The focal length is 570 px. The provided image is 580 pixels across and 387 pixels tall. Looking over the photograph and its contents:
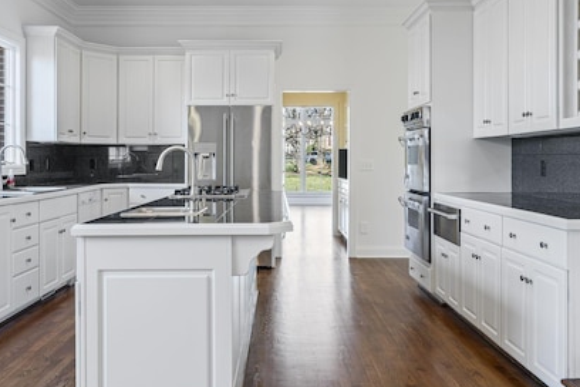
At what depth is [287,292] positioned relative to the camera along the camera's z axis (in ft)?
16.6

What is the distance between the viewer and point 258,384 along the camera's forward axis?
2947 mm

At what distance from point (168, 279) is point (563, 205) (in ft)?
7.57

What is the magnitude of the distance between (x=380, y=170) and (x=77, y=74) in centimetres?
362

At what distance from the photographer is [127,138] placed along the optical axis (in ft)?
21.2

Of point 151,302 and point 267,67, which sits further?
point 267,67

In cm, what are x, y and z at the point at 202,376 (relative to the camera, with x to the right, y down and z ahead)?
(-35, 73, 229)

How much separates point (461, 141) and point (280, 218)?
8.61ft

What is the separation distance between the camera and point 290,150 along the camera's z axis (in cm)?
1380

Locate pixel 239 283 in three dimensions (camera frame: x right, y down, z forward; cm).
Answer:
(-26, 46, 292)

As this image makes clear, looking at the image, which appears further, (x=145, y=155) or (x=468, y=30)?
(x=145, y=155)

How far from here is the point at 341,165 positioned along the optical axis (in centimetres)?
883

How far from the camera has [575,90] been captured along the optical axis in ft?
10.8

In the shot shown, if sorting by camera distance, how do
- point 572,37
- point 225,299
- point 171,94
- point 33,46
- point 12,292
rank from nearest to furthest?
point 225,299 < point 572,37 < point 12,292 < point 33,46 < point 171,94

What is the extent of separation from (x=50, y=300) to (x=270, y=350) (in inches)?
88.6

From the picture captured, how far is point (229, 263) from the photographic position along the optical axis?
7.44 ft

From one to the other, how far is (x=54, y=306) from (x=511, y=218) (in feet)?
11.4

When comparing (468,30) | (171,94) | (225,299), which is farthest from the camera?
(171,94)

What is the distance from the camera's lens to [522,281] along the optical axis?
3.03 meters

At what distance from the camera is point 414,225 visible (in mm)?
5096

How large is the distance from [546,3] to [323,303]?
271 cm

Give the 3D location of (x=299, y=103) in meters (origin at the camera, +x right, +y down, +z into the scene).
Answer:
(0.15, -1.55, 9.72)
